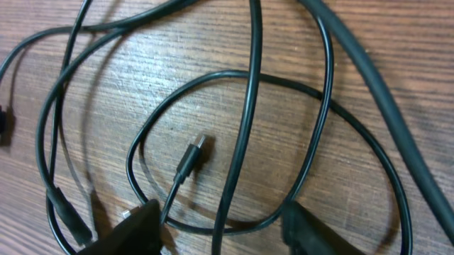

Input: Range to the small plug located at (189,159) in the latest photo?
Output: The small plug located at (189,159) in the latest photo is at a depth of 4.6 inches.
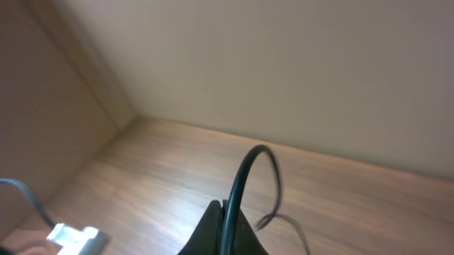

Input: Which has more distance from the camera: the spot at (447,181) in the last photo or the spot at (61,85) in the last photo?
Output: Given the spot at (61,85) in the last photo and the spot at (447,181) in the last photo, the farther one from the lens is the spot at (61,85) in the last photo.
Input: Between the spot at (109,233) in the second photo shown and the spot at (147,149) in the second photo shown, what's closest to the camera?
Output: The nearer to the camera, of the spot at (109,233) in the second photo shown and the spot at (147,149) in the second photo shown, is the spot at (109,233) in the second photo shown.
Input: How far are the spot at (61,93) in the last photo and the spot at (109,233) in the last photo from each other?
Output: The spot at (61,93) in the last photo and the spot at (109,233) in the last photo are 20.3 inches apart.
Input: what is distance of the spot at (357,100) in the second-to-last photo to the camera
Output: The spot at (357,100) in the second-to-last photo sits 4.0 inches from the camera.
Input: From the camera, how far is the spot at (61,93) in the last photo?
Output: The spot at (61,93) in the last photo has a depth from the camera of 31.8 inches.
